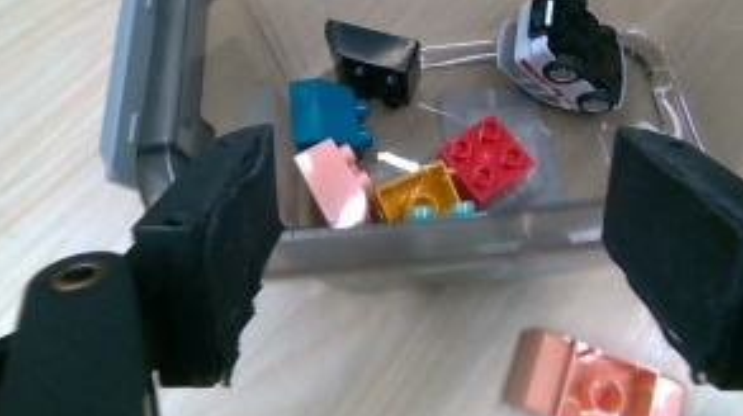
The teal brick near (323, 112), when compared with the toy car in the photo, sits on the left.
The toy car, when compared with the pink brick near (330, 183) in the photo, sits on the right.
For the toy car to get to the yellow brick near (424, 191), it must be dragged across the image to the left.
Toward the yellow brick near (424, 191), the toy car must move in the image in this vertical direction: down.
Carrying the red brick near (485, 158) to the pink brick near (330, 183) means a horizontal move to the left in the frame.
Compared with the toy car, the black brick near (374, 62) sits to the left in the photo.
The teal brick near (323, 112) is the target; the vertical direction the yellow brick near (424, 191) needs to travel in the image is up.
